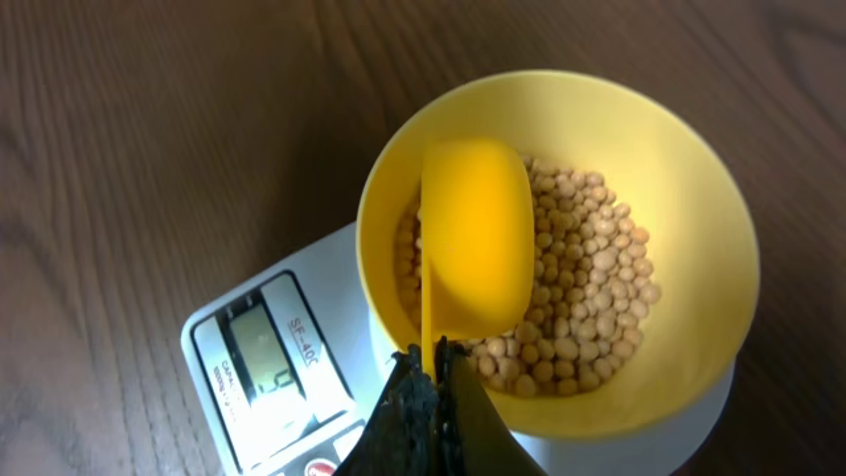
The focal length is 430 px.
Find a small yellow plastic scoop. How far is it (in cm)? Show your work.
Position in the image: (477, 217)
Edges: (476, 139), (478, 337)
Apparent span = sqrt((478 - 476)**2 + (337 - 139)**2) = 198 px
Actual span ~ 5.6 cm
Distance from the camera = focal length * actual span / apparent span = 430 * 5.6 / 198 = 12.2 cm
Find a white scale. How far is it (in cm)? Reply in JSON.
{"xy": [288, 349], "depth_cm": 18.6}
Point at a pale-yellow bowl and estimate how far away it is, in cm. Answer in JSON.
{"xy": [569, 117], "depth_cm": 16.1}
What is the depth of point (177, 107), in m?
0.258
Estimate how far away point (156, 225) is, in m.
0.231
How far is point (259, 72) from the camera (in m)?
0.264
